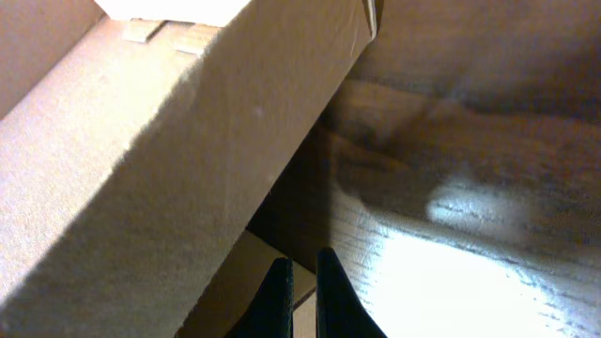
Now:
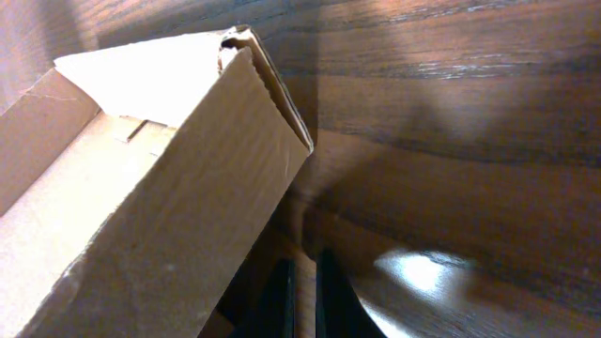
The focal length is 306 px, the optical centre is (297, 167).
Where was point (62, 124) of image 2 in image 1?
[59, 27]
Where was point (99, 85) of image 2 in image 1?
out of view
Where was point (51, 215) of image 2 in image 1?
[57, 115]
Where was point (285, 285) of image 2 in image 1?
on the gripper
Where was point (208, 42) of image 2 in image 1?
out of view
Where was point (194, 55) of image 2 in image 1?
out of view
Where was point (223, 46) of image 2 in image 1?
out of view
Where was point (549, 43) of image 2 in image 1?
out of view
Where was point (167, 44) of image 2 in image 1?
out of view
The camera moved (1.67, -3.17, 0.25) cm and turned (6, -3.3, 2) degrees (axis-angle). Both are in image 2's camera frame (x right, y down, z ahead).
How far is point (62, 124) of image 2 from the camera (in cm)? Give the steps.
In image 1: (59, 27)
Lens distortion: small
Without the rotation = (59, 27) rotated by (-6, 3.3, -2) degrees = (91, 76)
Disparity in y = 76 - 124 = -48 px
Pixels from centre = 76 - 167 = -91 px
Depth = (focal length * move down - pixels from centre * move ahead) / disparity = (306 * (-3.17) - (-91) * 0.25) / (-48) = (-970.02 - (-22.75)) / (-48) = -947.27 / (-48) = 19.7 cm
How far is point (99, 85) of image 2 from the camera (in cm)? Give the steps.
In image 1: out of view, so can't triangulate
Depth: about 16.9 cm
